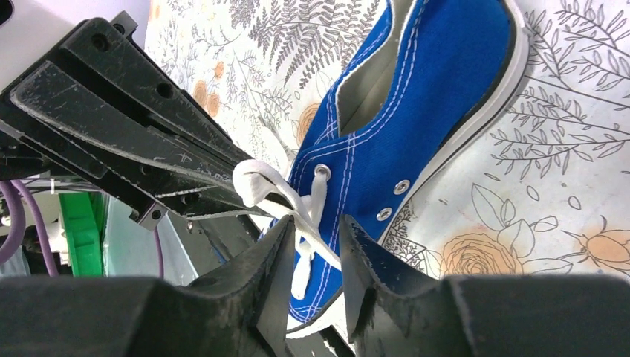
Sideways, where's the blue sneaker at <425, 85> compared to the fingertips?
[A] right by 4.1 centimetres
[B] left by 4.1 centimetres
Answer:
[A]
From the tips of the fingers, how far forward along the approach axis is the blue sneaker at <425, 85>?
[A] 3.4 centimetres
[B] 2.3 centimetres
Answer:
[B]
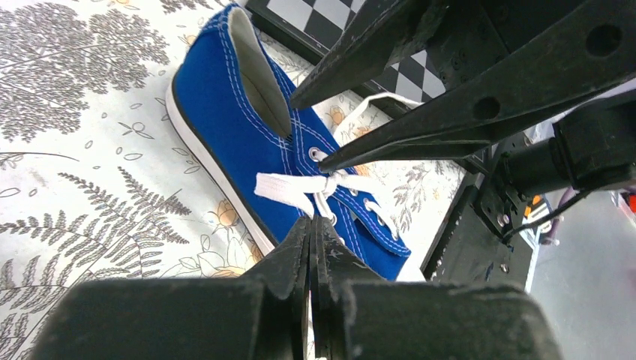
Sideways, where's the blue sneaker at <253, 139> compared to the fingertips?
[A] left by 3.6 centimetres
[B] right by 3.6 centimetres
Answer:
[A]
From the tips of the fingers, how far forward along the approach axis is the blue sneaker at <253, 139>?
[A] 5.7 centimetres
[B] 2.6 centimetres
Answer:
[A]
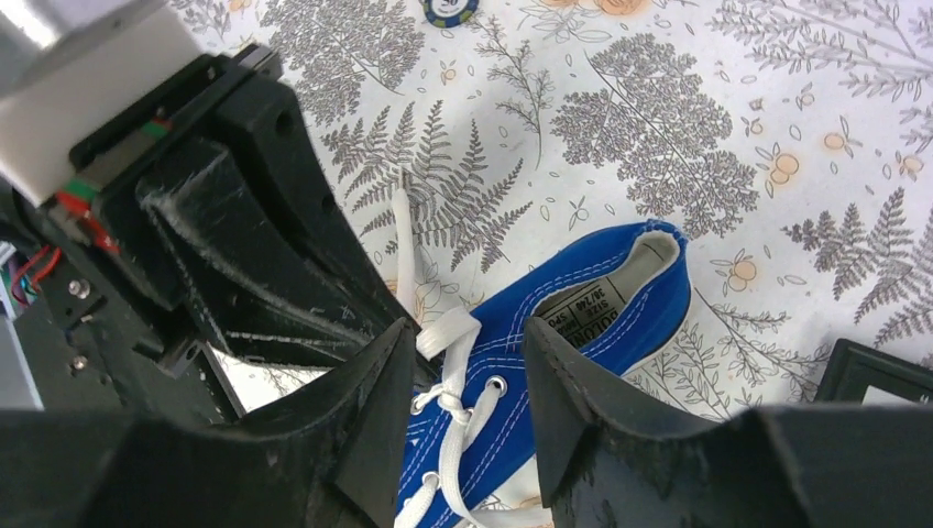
Sideways, where's the blue sneaker at <613, 261> compared to the fingertips?
[A] left by 5.9 centimetres
[B] right by 5.9 centimetres
Answer:
[B]
From the tips of the fingers, how far forward along the approach axis is the blue sneaker at <613, 261>?
[A] 10.0 centimetres
[B] 6.7 centimetres
[C] 4.5 centimetres
Answer:
[C]
